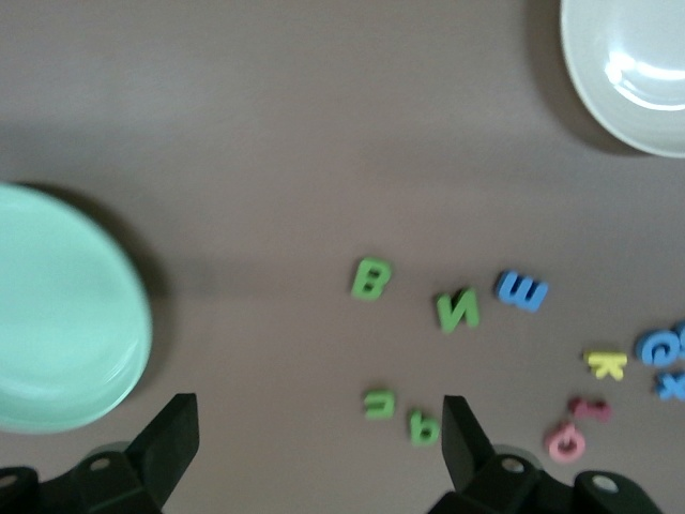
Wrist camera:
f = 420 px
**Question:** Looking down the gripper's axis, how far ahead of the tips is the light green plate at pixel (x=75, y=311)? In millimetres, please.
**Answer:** Looks like 163 mm.

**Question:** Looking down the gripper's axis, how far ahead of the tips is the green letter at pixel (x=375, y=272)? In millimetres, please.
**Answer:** Looks like 166 mm.

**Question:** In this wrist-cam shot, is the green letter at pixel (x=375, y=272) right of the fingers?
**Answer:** Yes.

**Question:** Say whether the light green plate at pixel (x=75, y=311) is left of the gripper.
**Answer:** Yes.

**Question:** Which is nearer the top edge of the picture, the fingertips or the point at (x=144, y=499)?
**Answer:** The fingertips are closer to the top edge than the point at (x=144, y=499).

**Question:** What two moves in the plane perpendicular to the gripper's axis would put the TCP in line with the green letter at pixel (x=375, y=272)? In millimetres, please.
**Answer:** Shift 33 mm to the right and 39 mm up.

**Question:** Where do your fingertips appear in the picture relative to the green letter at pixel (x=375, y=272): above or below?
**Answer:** The fingertips appear below the green letter at pixel (x=375, y=272) in the picture.

